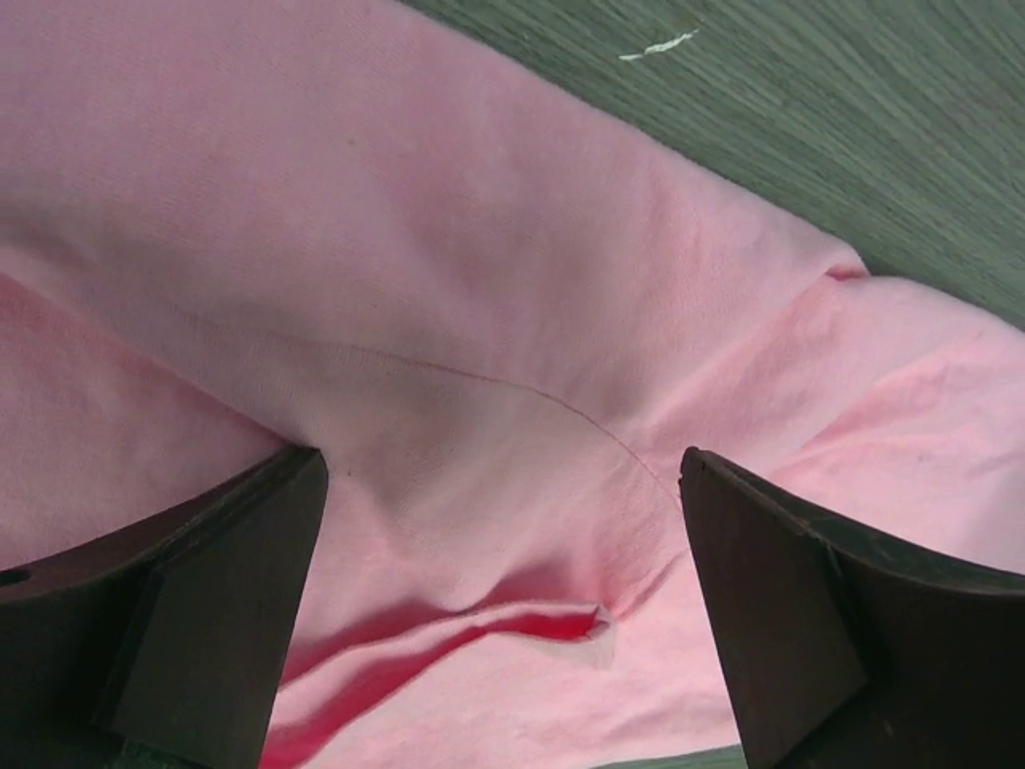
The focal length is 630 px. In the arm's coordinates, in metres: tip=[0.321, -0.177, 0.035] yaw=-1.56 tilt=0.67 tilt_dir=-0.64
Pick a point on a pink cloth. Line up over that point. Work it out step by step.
Pink cloth: at (314, 223)
Spot straight below the gripper: (475, 440)
Gap right in the picture ≈ -0.034 m
Gap up in the picture ≈ 0.055 m
Picture right, in the arm's axes = (cos(yaw), sin(yaw)) = (cos(-1.56), sin(-1.56)) = (0.011, -1.000)
Picture up, in the arm's axes = (-sin(yaw), cos(yaw)) = (1.000, 0.011)
Move = gap right × picture right + gap up × picture up = -0.034 × (0.011, -1.000) + 0.055 × (1.000, 0.011) = (0.055, 0.035) m
Goal = tip + move = (0.321, -0.177) + (0.055, 0.035) = (0.376, -0.142) m
Distance to move = √(0.055² + 0.035²) = 0.065 m
Lined up before moving (within 0.02 m)? 0.065 ≥ 0.02, so no
